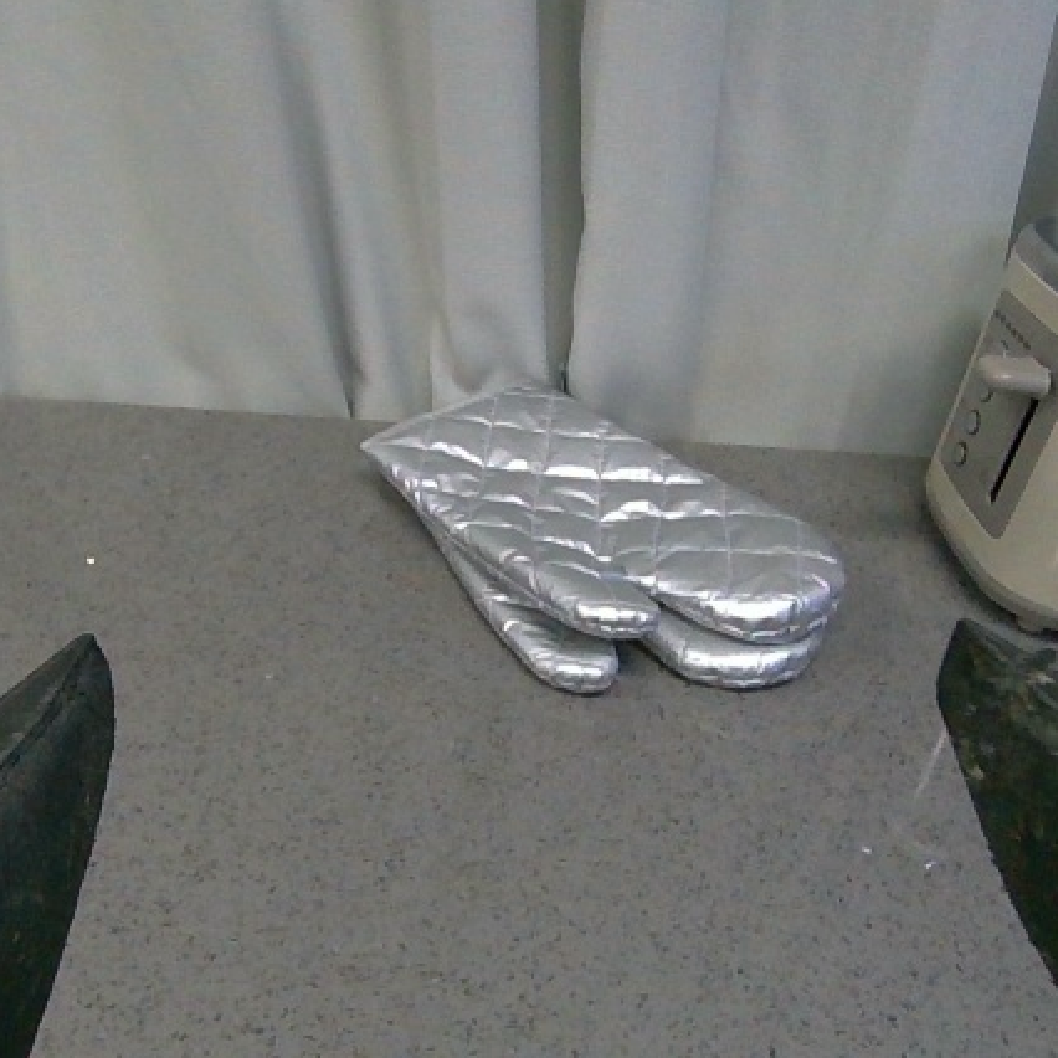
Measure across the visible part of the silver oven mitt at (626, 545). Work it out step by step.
Actual span ≈ 26.8 cm
Opposite edges: (398, 425), (802, 639)
Span in pixels = √((802 - 398)² + (639 - 425)²) = 457 px
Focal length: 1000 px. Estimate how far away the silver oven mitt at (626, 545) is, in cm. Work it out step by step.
Depth = focal length × actual span / span in pixels = 1000 × 26.8 / 457 = 58.6 cm
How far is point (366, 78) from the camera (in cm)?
59.0
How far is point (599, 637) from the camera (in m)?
0.470
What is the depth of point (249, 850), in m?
0.408
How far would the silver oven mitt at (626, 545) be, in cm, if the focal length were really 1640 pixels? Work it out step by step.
Depth = focal length × actual span / span in pixels = 1640 × 26.8 / 457 = 96.2 cm
